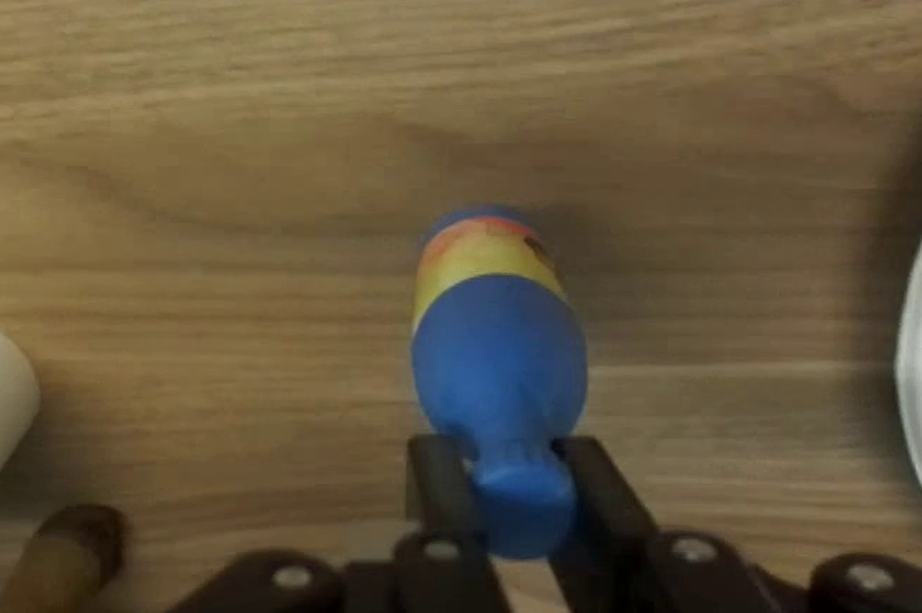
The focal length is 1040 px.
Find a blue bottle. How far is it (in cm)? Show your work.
Position in the image: (495, 335)
Endpoints: (415, 382), (586, 382)
Apparent span = 586 - 415 = 171 px
Real span ≈ 3.0 cm
Depth = focal length · real span / apparent span = 1040 · 3.0 / 171 = 18.2 cm
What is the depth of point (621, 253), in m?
0.279
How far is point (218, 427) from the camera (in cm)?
33.5
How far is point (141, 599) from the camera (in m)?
0.377
